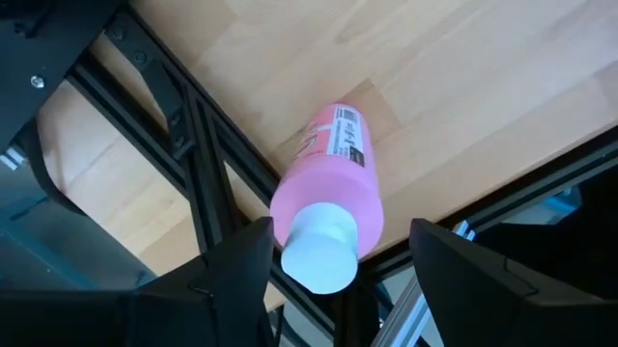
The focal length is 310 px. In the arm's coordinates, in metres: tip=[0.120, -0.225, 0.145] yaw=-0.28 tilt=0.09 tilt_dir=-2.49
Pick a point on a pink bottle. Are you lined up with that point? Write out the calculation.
Pink bottle: pixel (329, 193)
Where the gripper would land: (340, 230)
Error right in the image ≈ -0.004 m
Error up in the image ≈ 0.004 m
Image right, in the arm's axes = (cos(yaw), sin(yaw)) = (cos(-0.28), sin(-0.28)) = (0.961, -0.276)
Image up, in the arm's axes = (-sin(yaw), cos(yaw)) = (0.276, 0.961)
Move = error right × image right + error up × image up = -0.004 × (0.961, -0.276) + 0.004 × (0.276, 0.961) = (-0.003, 0.005) m
New position = tip + move = (0.120, -0.225) + (-0.003, 0.005) = (0.117, -0.220) m
Length of the move = √((-0.003)² + 0.005²) = 0.006 m
Lined up (within 0.02 m)? 0.006 < 0.02, so yes
